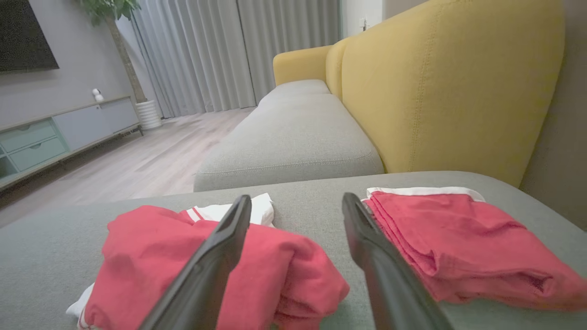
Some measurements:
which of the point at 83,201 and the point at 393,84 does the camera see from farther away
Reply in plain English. My answer is the point at 83,201.
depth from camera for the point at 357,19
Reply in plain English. The camera is 2156 millimeters from the point at 357,19.
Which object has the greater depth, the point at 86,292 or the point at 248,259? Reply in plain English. Looks like the point at 86,292.
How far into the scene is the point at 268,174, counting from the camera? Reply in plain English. I'd estimate 625 millimeters.
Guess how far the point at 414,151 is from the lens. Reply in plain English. The depth is 525 millimeters.
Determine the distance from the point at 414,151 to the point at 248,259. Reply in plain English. Approximately 499 millimeters.
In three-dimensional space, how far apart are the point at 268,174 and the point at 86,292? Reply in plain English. 441 millimeters
